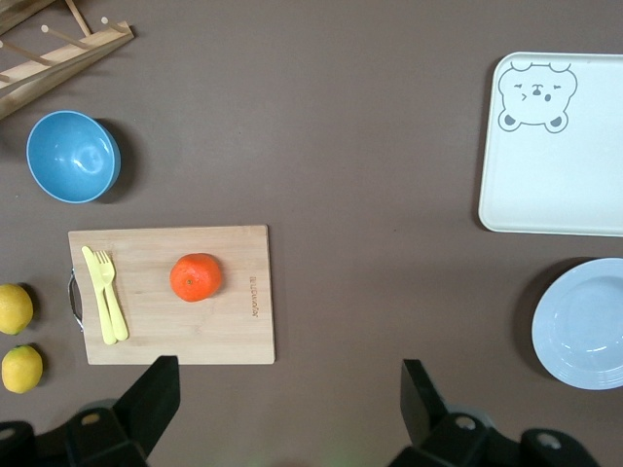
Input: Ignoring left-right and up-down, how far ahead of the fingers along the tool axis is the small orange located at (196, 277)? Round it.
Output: approximately 39 cm
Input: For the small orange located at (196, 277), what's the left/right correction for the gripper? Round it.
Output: 17 cm left
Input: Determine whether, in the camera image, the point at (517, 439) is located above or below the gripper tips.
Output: below
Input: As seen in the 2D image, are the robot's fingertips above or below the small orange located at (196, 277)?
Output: below
